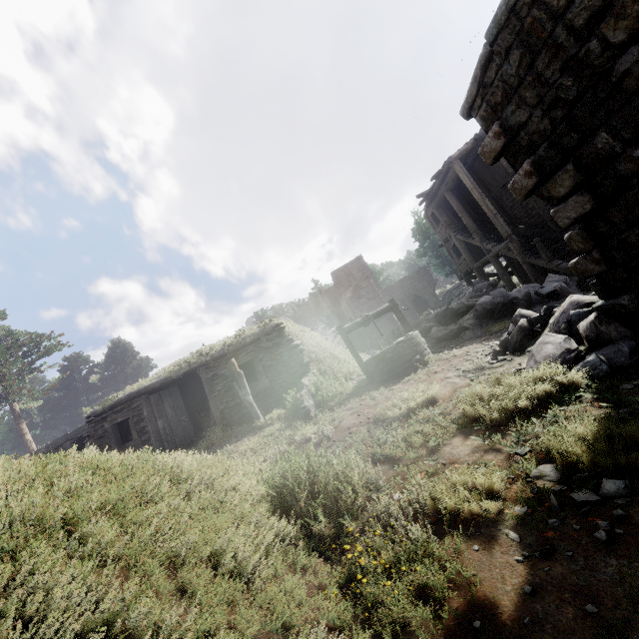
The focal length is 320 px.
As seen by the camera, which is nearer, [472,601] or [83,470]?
[472,601]

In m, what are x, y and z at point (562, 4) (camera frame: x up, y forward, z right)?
(3.58, 3.63, 2.77)

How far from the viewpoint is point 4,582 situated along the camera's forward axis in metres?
1.72

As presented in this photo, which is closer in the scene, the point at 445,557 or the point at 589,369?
the point at 445,557

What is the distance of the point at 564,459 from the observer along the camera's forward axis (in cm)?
314

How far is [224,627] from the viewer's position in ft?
6.56

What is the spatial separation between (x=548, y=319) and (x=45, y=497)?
826 cm

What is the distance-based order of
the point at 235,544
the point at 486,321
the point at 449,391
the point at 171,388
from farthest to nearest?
the point at 171,388
the point at 486,321
the point at 449,391
the point at 235,544

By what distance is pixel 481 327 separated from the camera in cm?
1010

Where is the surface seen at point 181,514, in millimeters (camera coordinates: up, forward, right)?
(-1782, 2916, -1262)

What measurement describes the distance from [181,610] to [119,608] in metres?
0.39

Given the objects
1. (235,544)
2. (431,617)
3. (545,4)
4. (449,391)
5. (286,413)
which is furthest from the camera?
(286,413)

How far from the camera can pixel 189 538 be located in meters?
2.53

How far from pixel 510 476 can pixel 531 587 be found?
3.98 ft

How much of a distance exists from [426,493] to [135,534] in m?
2.69

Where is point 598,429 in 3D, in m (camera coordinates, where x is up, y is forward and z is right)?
(-1.09, 3.14, 2.74)

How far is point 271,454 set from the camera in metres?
6.38

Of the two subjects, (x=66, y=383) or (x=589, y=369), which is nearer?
(x=589, y=369)

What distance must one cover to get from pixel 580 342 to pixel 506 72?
4.34 m

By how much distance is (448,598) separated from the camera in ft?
7.67

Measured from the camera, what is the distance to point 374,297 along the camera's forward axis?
2766 cm

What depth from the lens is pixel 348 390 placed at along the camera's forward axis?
938cm

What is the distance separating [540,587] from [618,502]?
3.27 ft
